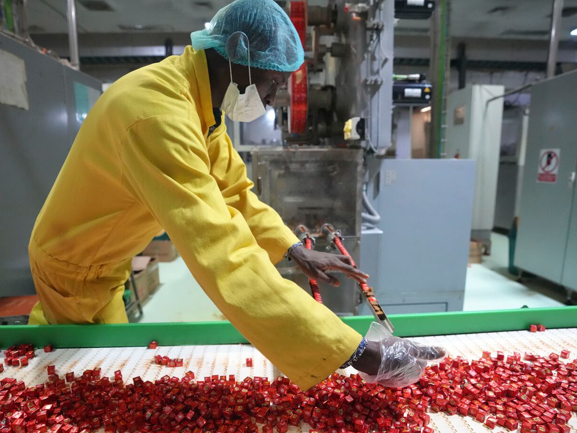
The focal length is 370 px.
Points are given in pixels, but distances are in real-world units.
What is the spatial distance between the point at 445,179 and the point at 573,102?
1941 mm

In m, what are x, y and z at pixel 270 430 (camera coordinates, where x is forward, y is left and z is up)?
(1.03, 0.05, -0.62)

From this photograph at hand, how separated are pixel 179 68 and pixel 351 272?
0.95 meters

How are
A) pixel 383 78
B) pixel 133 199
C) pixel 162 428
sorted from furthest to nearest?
pixel 383 78 > pixel 133 199 > pixel 162 428

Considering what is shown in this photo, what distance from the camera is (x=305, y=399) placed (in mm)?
1165

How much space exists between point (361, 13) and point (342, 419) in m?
2.65

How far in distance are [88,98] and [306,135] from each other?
228 centimetres

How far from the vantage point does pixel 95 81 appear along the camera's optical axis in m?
3.94

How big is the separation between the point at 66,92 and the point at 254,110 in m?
2.77

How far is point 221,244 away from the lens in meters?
0.93

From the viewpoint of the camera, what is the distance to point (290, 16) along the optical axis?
9.54 feet

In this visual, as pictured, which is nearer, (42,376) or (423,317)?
(42,376)

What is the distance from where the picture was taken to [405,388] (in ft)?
3.99

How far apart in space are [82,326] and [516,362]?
5.56 feet

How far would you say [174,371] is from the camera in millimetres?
1322

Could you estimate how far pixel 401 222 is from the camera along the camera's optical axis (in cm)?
338

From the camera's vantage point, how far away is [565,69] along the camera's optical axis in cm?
939

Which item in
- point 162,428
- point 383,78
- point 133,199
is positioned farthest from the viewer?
point 383,78

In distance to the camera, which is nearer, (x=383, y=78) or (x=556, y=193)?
(x=383, y=78)

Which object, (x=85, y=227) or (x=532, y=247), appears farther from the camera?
(x=532, y=247)

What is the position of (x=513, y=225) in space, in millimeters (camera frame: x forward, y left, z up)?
(5138, -3128, -128)

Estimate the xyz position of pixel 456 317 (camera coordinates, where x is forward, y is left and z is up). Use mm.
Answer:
(1554, -714, -434)

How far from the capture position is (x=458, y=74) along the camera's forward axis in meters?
8.80
